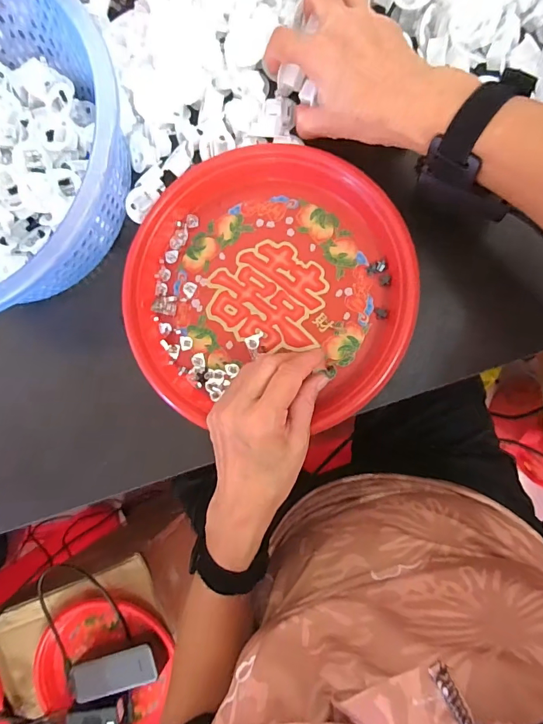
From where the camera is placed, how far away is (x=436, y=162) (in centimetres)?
27.3

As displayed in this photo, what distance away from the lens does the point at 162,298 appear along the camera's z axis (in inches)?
14.96

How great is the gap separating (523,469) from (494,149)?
0.848 m

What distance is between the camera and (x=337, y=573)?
342mm

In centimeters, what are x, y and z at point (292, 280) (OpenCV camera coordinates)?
(1.9, -7.1, 36.4)

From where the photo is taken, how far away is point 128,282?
0.363 meters

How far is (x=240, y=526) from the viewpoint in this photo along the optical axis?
0.306m

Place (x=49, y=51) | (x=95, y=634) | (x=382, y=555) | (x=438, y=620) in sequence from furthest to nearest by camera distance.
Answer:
(x=95, y=634) → (x=49, y=51) → (x=382, y=555) → (x=438, y=620)

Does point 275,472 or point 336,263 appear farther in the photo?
point 336,263

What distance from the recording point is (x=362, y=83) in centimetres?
28.9

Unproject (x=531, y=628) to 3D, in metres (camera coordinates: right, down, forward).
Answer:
(0.141, 0.145, 0.226)

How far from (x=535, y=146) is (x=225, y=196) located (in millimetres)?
239

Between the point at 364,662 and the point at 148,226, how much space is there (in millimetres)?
358

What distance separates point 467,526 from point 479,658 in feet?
0.446

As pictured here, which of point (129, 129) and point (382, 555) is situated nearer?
point (382, 555)

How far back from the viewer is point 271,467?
292mm

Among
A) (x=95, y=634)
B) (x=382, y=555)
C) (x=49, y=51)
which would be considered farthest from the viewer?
(x=95, y=634)

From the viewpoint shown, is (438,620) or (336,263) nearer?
(438,620)

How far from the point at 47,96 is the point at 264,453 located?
371mm

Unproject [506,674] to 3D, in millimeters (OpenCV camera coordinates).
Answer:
(119, 158, 211)

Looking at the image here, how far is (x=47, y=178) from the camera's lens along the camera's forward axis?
0.363 meters

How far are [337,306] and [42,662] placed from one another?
0.710 meters

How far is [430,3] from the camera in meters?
0.336
